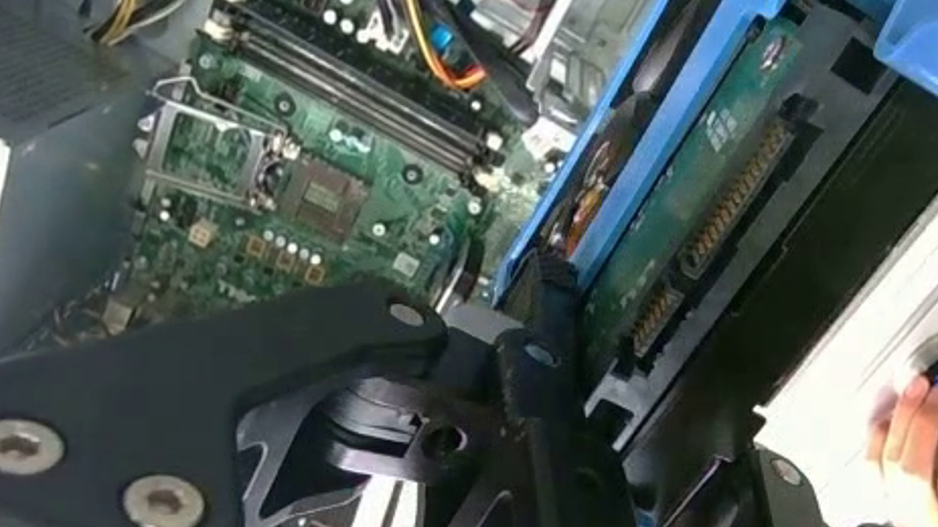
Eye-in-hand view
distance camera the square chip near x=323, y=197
Somewhere near 45.3 centimetres.
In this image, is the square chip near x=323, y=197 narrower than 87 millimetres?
Yes.
